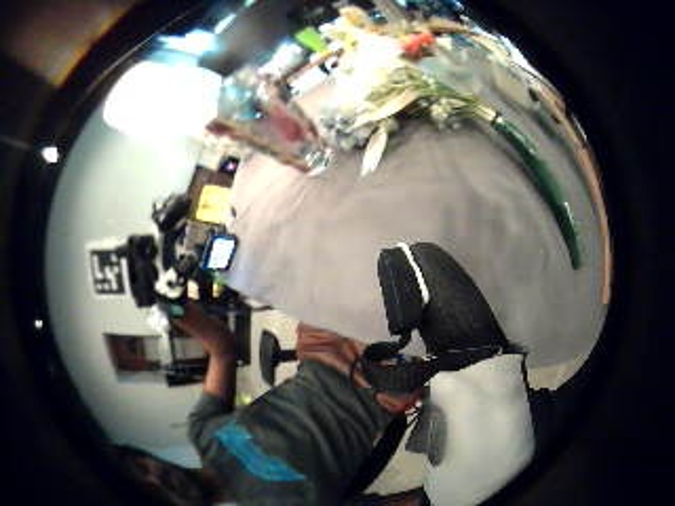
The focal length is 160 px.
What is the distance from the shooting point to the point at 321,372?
392 mm

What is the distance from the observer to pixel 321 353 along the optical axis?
446 mm

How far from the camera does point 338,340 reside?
0.459 m

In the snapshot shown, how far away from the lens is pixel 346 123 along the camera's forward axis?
21.9cm

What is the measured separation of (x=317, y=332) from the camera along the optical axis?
1.650ft

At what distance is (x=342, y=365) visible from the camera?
0.401 m

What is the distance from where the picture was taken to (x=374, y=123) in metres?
0.225

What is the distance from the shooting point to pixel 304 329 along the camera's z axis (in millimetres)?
536
